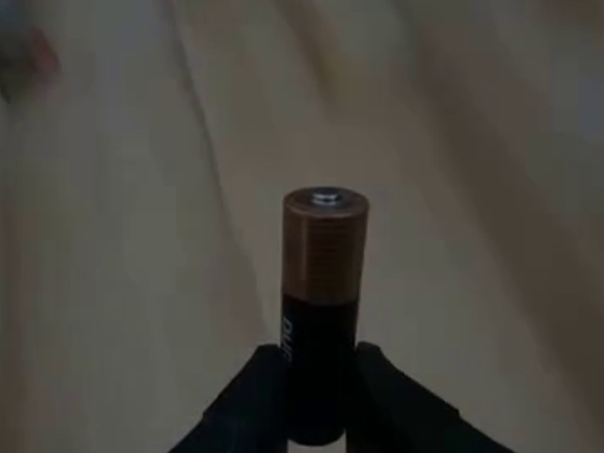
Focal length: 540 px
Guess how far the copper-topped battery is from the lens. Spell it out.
nine centimetres
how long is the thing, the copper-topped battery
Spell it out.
two centimetres
